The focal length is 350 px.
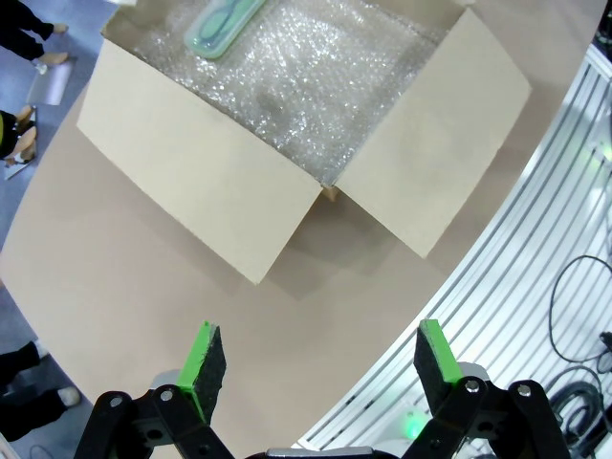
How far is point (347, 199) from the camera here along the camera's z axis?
0.402 meters

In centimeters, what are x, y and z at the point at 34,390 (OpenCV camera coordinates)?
(-159.4, 91.8, 143.7)

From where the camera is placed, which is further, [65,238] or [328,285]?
[65,238]

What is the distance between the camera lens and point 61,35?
60.20 inches

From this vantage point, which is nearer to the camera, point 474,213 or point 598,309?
point 474,213

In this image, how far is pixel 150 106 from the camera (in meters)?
0.338

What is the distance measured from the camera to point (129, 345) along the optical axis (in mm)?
436

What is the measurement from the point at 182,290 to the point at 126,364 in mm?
157

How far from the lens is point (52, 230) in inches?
17.91

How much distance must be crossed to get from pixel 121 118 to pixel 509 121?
439 mm

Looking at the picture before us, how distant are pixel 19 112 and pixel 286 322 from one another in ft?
7.071

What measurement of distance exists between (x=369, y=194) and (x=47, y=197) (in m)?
0.508

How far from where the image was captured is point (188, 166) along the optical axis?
0.340m

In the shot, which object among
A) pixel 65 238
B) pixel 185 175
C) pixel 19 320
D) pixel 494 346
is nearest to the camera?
pixel 185 175

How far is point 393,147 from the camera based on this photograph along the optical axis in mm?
293

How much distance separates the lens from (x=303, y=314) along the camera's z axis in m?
0.408

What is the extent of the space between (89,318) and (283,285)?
311mm

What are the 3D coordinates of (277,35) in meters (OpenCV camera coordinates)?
(-0.036, -0.259, 0.401)

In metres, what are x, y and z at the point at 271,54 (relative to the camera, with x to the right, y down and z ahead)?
(-0.044, -0.231, 0.402)

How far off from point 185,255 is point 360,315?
9.13 inches

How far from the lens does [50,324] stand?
1.493 feet

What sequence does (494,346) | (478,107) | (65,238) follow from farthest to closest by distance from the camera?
1. (494,346)
2. (65,238)
3. (478,107)
